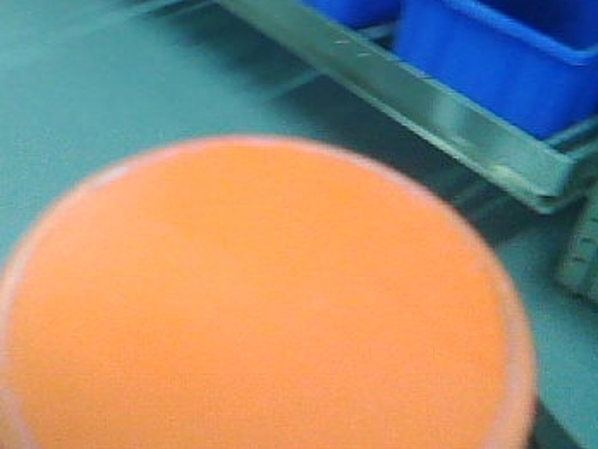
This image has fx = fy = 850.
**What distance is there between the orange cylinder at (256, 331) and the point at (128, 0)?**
approx. 231.4 cm

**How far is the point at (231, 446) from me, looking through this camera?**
approx. 7.6 cm

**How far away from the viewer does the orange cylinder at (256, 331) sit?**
approx. 8.3 cm

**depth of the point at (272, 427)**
approx. 7.7 cm

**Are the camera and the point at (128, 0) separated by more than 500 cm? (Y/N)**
N

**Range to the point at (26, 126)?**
approx. 183.0 cm

